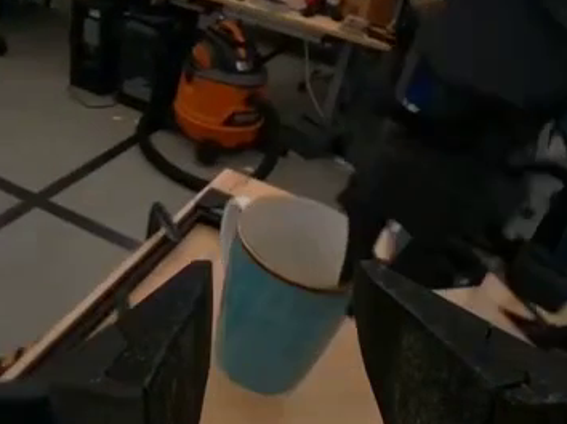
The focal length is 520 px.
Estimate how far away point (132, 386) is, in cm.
5.8
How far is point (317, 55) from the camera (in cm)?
357.9
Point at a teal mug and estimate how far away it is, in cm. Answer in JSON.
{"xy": [279, 290], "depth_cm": 30.7}
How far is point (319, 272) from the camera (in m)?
0.32
